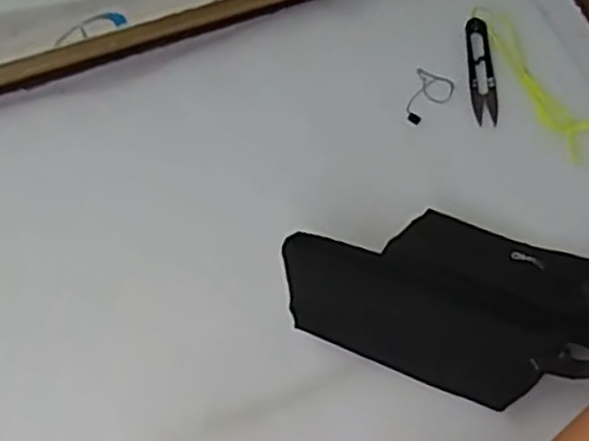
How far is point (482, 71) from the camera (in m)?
0.662
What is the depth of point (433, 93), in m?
0.655
